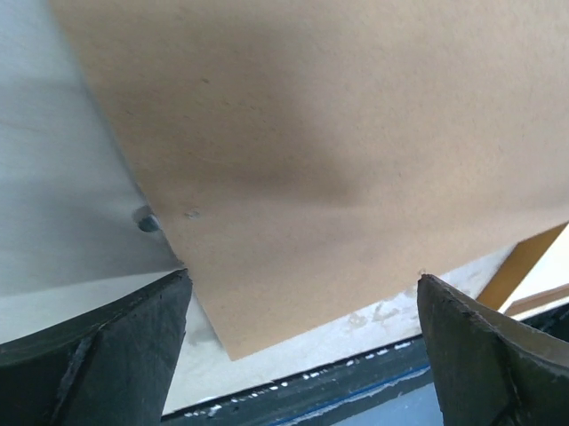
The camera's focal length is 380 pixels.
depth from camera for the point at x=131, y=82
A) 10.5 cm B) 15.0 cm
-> A
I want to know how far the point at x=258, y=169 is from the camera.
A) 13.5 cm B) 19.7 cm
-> A
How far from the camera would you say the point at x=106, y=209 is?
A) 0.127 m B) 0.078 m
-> A
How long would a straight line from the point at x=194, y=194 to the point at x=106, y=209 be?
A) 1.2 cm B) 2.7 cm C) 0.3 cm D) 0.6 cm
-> B
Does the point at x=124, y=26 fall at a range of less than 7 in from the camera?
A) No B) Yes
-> B
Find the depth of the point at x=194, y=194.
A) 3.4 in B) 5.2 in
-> B
